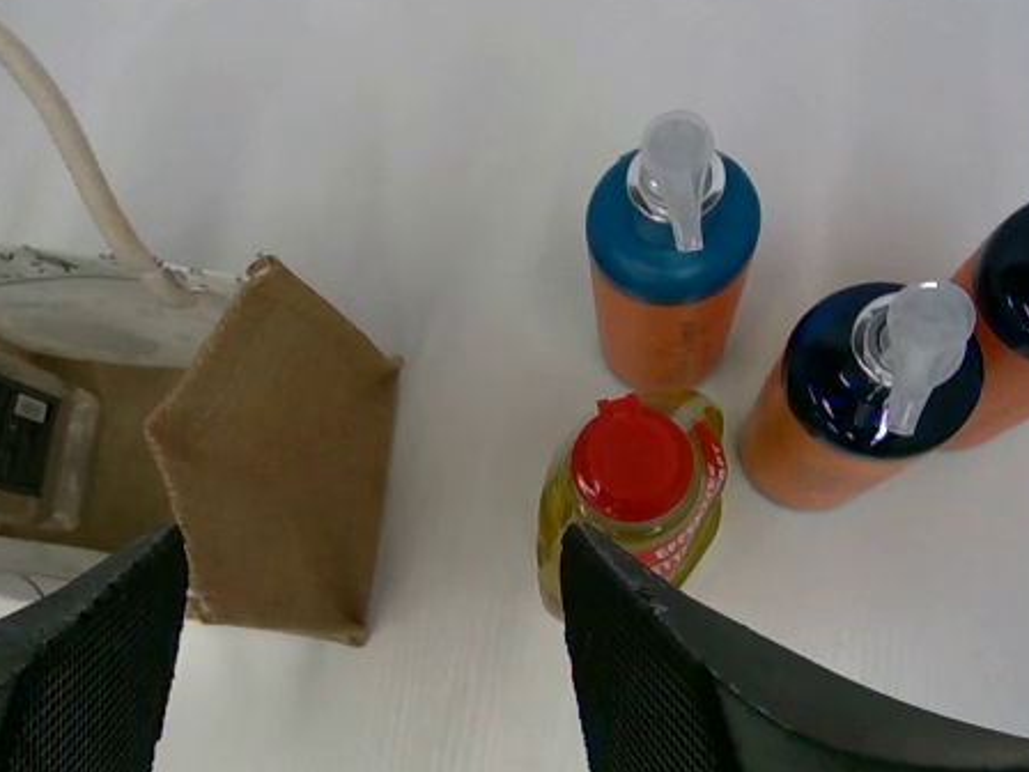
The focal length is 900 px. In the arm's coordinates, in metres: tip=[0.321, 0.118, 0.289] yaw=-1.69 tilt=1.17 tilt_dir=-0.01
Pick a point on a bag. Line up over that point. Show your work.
Bag: pixel (246, 400)
Spot straight below the gripper: (529, 623)
Offset right in the image ~ -0.084 m
Offset up in the image ~ 0.071 m
Image right, in the arm's axes = (cos(yaw), sin(yaw)) = (cos(-1.69), sin(-1.69)) = (-0.119, -0.993)
Image up, in the arm's axes = (-sin(yaw), cos(yaw)) = (0.993, -0.119)
Move = offset right * image right + offset up * image up = -0.084 * (-0.119, -0.993) + 0.071 * (0.993, -0.119) = (0.080, 0.075) m
New position = tip + move = (0.321, 0.118) + (0.080, 0.075) = (0.401, 0.193) m
Length of the move = sqrt(0.080**2 + 0.075**2) = 0.110 m
Lined up already (within 0.02 m)? 0.110 >= 0.02, so no
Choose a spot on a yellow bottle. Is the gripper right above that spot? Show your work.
Yellow bottle: pixel (639, 474)
Spot straight below the gripper: (529, 623)
Offset right in the image ~ 0.046 m
Offset up in the image ~ 0.023 m
Image right, in the arm's axes = (cos(yaw), sin(yaw)) = (cos(-1.69), sin(-1.69)) = (-0.119, -0.993)
Image up, in the arm's axes = (-sin(yaw), cos(yaw)) = (0.993, -0.119)
Move = offset right * image right + offset up * image up = 0.046 * (-0.119, -0.993) + 0.023 * (0.993, -0.119) = (0.017, -0.048) m
New position = tip + move = (0.321, 0.118) + (0.017, -0.048) = (0.338, 0.070) m
Length of the move = sqrt(0.017**2 + (-0.048)**2) = 0.051 m
Lined up (within 0.02 m)? 0.051 >= 0.02, so no
